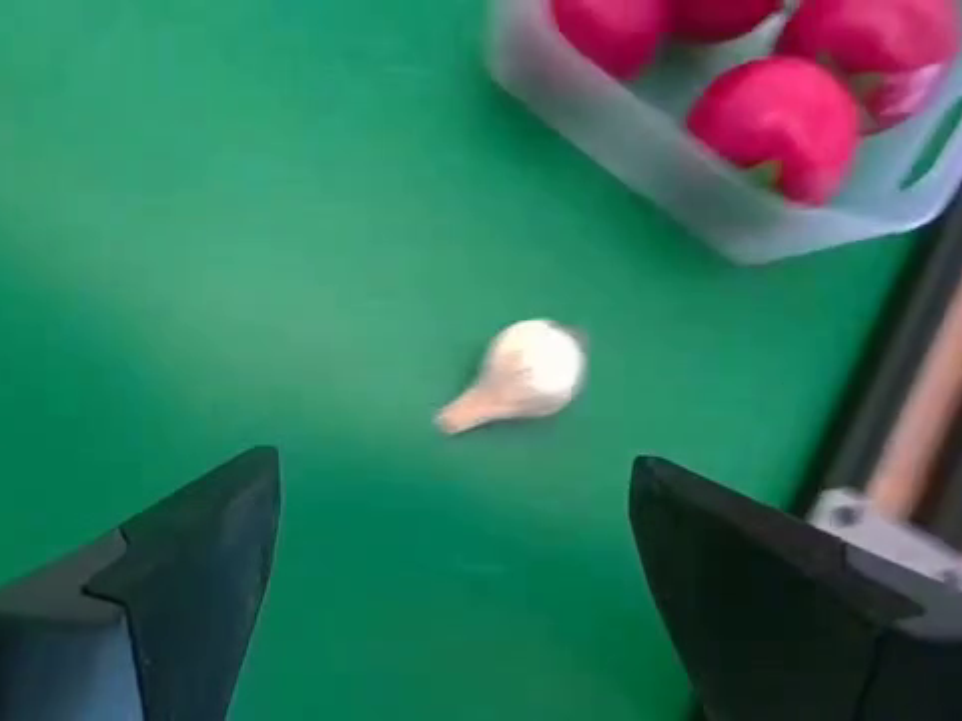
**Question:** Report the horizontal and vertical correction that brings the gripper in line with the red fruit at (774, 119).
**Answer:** 13.7cm right; 5.7cm up

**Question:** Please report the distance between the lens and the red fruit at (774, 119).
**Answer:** around 25.5cm

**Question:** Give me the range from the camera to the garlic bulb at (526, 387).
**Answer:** around 26.5cm

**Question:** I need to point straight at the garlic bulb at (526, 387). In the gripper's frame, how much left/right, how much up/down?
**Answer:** 4.0cm right; 4.6cm down

